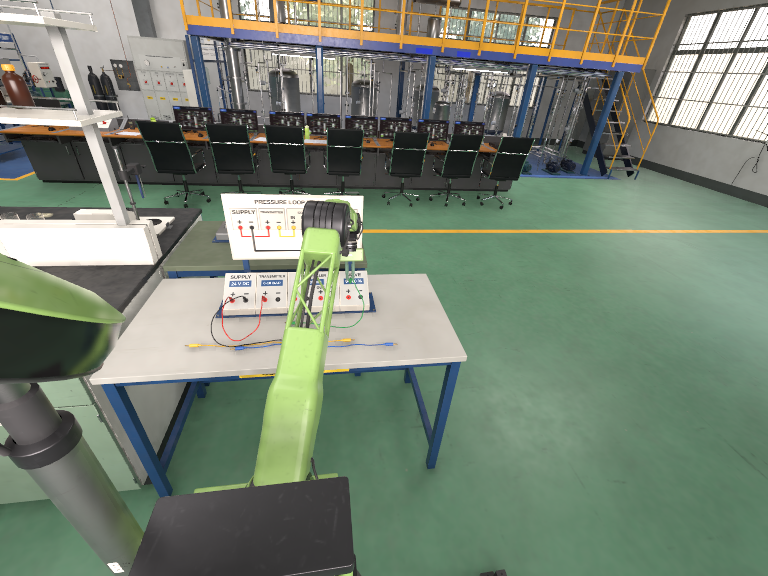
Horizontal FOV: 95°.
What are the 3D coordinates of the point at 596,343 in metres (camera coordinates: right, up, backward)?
(1.683, -0.439, -2.764)

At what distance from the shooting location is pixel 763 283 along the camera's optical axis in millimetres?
3848

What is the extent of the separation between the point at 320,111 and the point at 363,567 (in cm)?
665.3

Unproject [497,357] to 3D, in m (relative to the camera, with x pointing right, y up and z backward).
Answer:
(0.830, -0.508, -2.551)

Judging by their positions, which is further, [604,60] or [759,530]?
[604,60]

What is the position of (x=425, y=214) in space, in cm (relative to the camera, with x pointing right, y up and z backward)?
(59.6, 105.6, -501.6)

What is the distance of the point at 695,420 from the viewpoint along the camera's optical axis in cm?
217.8

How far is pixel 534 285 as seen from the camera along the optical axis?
137.09 inches

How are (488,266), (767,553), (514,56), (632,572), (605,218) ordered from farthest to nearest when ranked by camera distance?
(514,56) > (605,218) > (488,266) > (767,553) > (632,572)

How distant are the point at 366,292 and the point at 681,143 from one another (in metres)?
10.09

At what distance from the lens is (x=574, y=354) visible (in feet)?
8.64

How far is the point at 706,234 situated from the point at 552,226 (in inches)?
90.75

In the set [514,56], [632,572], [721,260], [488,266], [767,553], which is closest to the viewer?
[632,572]

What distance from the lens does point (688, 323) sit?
308.7 centimetres

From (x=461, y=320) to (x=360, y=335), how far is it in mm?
1655

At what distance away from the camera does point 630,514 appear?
1.67m

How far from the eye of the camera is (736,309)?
10.965 ft

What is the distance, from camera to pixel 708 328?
9.977 ft

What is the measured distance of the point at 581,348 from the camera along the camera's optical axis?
2.70 meters

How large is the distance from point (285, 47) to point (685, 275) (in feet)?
22.19

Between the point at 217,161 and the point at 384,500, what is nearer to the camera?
the point at 384,500

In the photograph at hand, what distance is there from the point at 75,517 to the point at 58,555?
1.56m

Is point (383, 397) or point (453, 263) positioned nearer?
point (383, 397)
